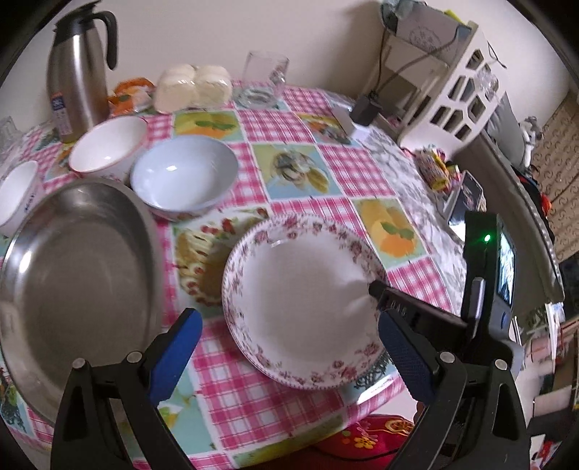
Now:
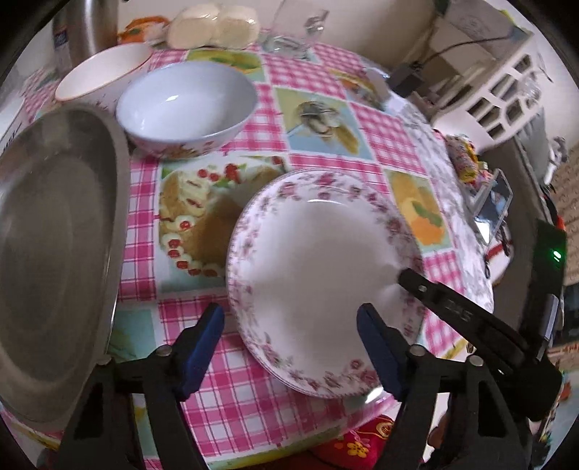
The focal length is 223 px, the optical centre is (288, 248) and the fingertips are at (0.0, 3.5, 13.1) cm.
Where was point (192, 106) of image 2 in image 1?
[188, 175]
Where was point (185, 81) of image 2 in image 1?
[179, 154]
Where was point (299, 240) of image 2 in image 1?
[276, 273]
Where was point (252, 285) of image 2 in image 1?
[243, 311]
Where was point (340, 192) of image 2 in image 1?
[305, 229]
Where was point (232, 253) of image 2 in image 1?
[225, 290]
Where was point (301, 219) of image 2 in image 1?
[276, 257]
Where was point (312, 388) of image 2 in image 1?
[299, 383]
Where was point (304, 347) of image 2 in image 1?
[289, 353]
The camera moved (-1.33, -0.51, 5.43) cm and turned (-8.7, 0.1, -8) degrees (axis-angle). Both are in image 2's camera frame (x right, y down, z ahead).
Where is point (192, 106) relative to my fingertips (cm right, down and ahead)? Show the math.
Match in image 1: (188, 175)
Lens distortion: too large to triangulate
Depth: about 16.0 cm
Right of the camera: about -8.8 cm
Down from the camera: about -13.1 cm
Offset = (right, down, depth) - fingertips = (-8.8, -13.1, 16.0) - (0.0, 3.5, 13.1) = (-8.8, -16.6, 2.9) cm
Between the fingers? no
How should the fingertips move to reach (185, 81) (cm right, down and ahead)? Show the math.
Match in image 1: (179, 154)
Lens distortion: too large to triangulate
Depth: about 14.4 cm
Right of the camera: about -9.4 cm
Down from the camera: about -15.3 cm
Offset = (right, down, depth) - fingertips = (-9.4, -15.3, 14.4) - (0.0, 3.5, 13.1) = (-9.4, -18.8, 1.3) cm
Between the fingers? no
